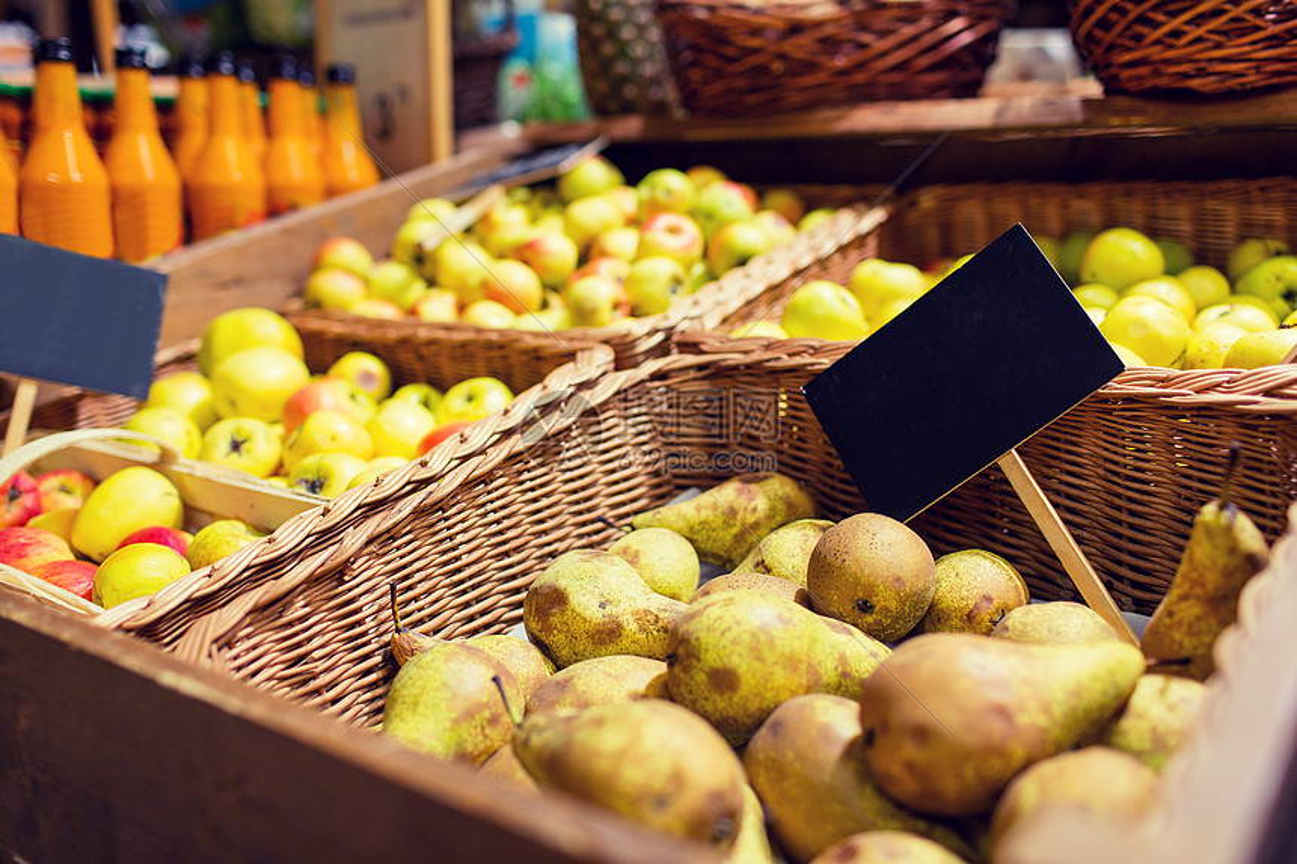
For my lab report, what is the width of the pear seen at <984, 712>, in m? about 0.063 meters
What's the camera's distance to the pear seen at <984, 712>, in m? about 0.417 meters
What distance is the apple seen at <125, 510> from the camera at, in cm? about 67.6 centimeters
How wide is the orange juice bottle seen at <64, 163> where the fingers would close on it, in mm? about 66 millimeters
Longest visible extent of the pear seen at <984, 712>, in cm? about 11.2 centimeters
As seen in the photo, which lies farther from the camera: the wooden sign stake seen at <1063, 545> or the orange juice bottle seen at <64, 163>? the orange juice bottle
